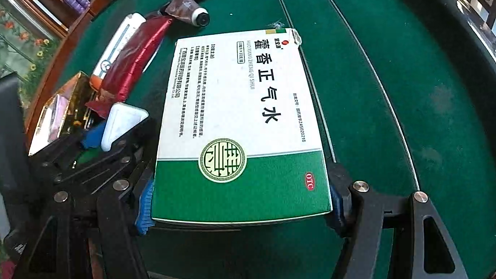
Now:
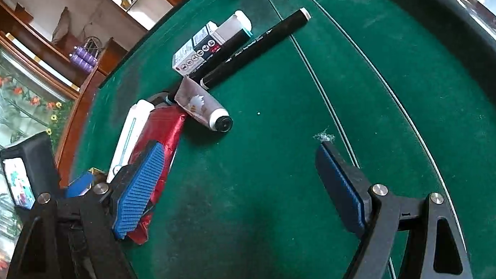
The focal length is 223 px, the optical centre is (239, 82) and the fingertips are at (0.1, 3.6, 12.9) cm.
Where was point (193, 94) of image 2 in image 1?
[182, 3]
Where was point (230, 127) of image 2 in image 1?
[207, 23]
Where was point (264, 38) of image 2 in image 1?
out of view
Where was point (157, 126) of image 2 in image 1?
[146, 30]
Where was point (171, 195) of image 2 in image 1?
[148, 80]
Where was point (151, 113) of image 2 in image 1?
[142, 24]
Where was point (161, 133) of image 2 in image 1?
[148, 33]
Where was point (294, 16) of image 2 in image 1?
out of view
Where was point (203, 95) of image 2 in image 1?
[190, 2]
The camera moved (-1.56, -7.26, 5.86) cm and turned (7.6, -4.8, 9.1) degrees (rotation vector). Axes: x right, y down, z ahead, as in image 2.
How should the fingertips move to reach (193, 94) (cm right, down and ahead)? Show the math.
Same point in image 1: (182, 3)
Lens distortion: too large to triangulate
Estimated depth ~ 25.2 cm
Right of the camera = (x - centre x) * depth / focal length = (193 - 239) * 25.2 / 223 = -5.2 cm
Down from the camera = (y - centre y) * depth / focal length = (94 - 82) * 25.2 / 223 = 1.4 cm
From the fingertips = (right, down, depth) - fingertips = (-5.2, 1.4, 25.2) - (0.1, 3.6, 12.9) = (-5.3, -2.2, 12.3) cm
Between the fingers? no
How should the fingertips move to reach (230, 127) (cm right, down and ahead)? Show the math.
Same point in image 1: (207, 23)
Lens distortion: small
Without the rotation = (207, 23) rotated by (-7.6, 4.8, -9.1) degrees = (220, 58)
Parallax in y = 58 - 127 = -69 px
Pixels from centre = 58 - 82 = -24 px
Depth = (focal length * move down - pixels from centre * move ahead) / parallax = (223 * (-7.26) - (-24) * 5.86) / (-69) = (-1618.98 - (-140.64)) / (-69) = -1478.34 / (-69) = 21.4 cm
Right of the camera = (x - centre x) * depth / focal length = (230 - 239) * 21.4 / 223 = -0.9 cm
Down from the camera = (y - centre y) * depth / focal length = (127 - 82) * 21.4 / 223 = 4.3 cm
From the fingertips = (right, down, depth) - fingertips = (-0.9, 4.3, 21.4) - (0.1, 3.6, 12.9) = (-1.0, 0.7, 8.5) cm
Between the fingers? no
